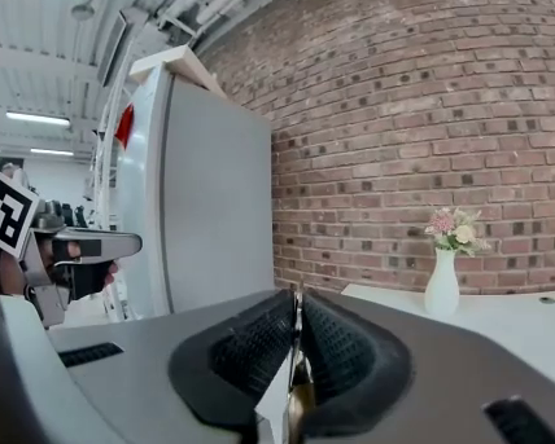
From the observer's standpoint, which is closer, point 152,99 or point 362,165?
point 152,99

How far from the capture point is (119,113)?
132.4 centimetres

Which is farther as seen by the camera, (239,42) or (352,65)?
(239,42)

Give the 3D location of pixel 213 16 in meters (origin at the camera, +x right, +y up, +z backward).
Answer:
(-0.547, 1.552, -0.999)

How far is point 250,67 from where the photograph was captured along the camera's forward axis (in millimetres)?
1068

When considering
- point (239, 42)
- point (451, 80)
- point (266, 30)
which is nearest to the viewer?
point (451, 80)

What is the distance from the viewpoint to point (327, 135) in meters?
0.806

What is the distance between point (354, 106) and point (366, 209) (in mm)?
446

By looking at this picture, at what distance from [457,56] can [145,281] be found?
4.543 feet

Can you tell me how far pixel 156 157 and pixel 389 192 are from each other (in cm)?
80.6

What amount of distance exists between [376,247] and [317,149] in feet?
1.653

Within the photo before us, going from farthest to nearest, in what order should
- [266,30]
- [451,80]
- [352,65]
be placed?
1. [266,30]
2. [352,65]
3. [451,80]

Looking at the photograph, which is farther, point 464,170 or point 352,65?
point 352,65

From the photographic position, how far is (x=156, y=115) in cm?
48.2

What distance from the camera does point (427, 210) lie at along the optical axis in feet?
1.966

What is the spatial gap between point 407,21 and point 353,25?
0.895 ft

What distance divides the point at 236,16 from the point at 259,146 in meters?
1.470

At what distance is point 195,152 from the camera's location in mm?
611

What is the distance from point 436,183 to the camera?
1.862ft

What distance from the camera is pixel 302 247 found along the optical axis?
94.5 cm

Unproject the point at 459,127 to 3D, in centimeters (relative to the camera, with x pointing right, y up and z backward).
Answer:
(65.4, 31.8, -48.2)

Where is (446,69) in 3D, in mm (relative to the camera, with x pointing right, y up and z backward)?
(653, 571, -455)

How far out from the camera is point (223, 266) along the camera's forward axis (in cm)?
74.1
